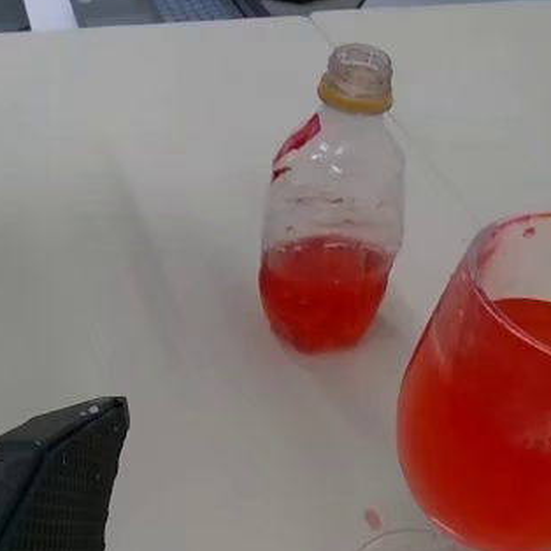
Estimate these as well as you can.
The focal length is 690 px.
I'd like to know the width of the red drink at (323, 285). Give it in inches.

2.4 inches

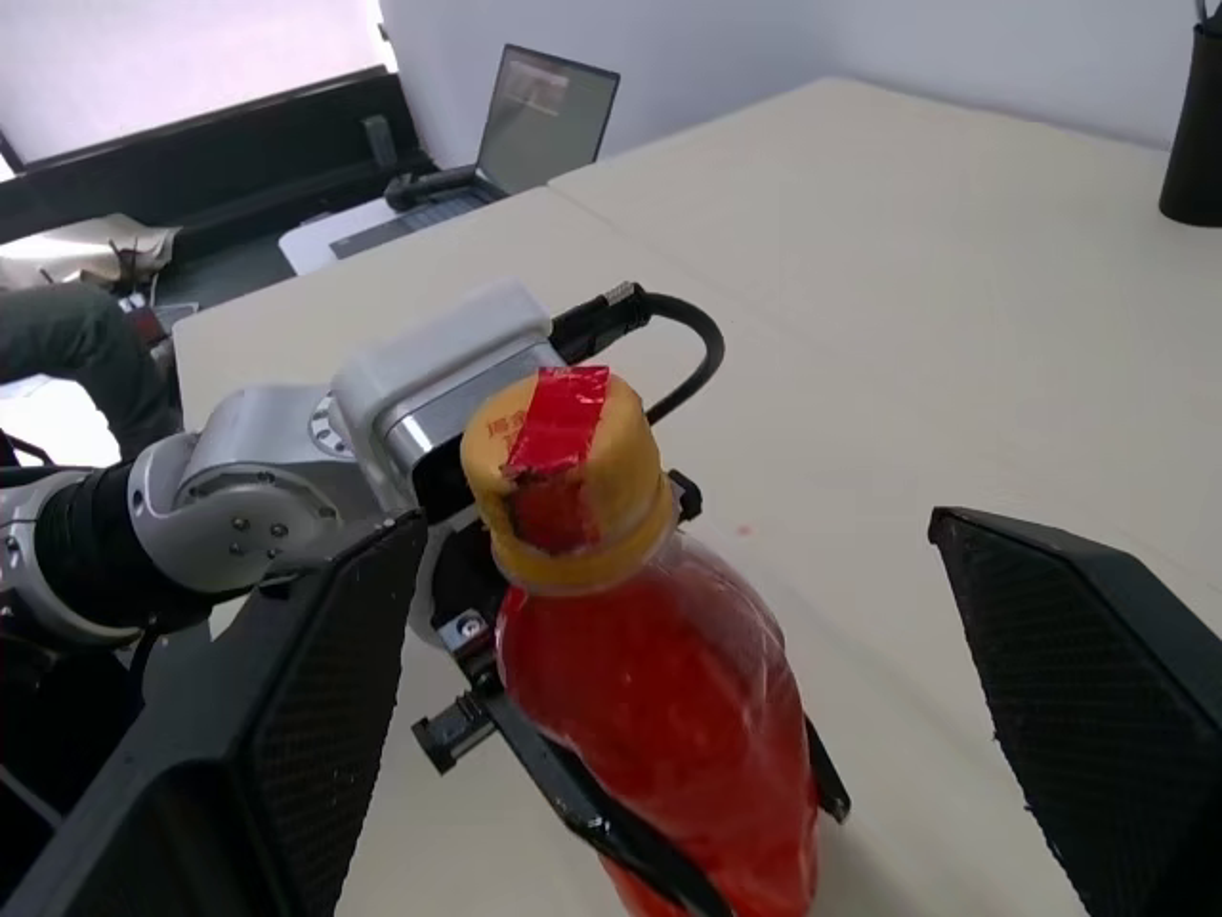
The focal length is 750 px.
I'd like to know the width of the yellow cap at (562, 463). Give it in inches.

1.0 inches

